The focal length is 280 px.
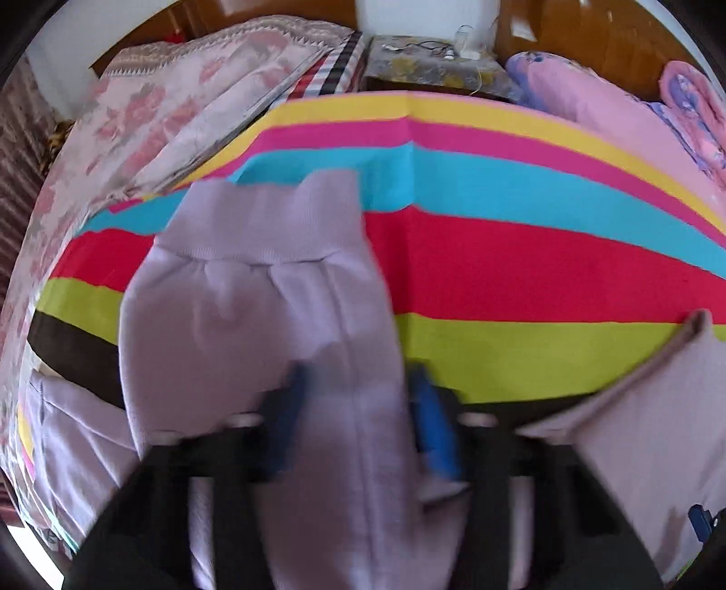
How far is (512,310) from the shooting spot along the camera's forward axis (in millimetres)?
137

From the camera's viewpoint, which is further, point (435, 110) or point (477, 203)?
point (435, 110)

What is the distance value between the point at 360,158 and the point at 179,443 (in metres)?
0.20

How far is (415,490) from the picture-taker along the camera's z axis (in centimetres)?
9.5

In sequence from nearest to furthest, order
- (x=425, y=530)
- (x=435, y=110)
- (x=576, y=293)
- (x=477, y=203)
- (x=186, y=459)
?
1. (x=186, y=459)
2. (x=425, y=530)
3. (x=576, y=293)
4. (x=477, y=203)
5. (x=435, y=110)

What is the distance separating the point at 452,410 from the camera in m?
0.08

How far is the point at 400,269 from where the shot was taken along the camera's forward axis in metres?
0.15

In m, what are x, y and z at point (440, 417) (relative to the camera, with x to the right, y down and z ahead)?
(0.025, 0.038, 0.081)

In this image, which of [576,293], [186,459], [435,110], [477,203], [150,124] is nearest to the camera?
[186,459]

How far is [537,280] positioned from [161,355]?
21.5 cm

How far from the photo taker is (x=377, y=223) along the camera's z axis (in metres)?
0.16

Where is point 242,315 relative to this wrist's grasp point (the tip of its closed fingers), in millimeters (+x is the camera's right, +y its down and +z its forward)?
(-60, -26, 3)

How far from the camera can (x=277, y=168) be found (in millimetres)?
191

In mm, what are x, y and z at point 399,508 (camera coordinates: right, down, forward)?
(15, 85, 90)

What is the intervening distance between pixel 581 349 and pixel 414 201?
138 millimetres

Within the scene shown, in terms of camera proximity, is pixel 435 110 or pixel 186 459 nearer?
pixel 186 459

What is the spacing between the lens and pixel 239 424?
73 millimetres

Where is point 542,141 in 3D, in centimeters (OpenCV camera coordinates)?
(16.9, -14.6, 19.1)

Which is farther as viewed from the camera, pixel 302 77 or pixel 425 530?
pixel 302 77

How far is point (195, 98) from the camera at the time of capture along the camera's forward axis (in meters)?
0.51

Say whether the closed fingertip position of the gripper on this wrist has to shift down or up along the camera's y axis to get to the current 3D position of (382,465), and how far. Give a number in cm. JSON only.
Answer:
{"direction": "down", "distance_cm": 3.3}

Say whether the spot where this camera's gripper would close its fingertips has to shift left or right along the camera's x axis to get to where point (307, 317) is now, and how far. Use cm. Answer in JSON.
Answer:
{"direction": "left", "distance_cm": 2.5}

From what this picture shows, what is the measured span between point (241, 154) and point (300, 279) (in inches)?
6.71

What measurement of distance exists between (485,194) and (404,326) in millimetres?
109

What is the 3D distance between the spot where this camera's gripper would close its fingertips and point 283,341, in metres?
0.04

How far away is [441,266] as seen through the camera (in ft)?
0.49

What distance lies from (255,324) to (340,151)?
14.1 cm
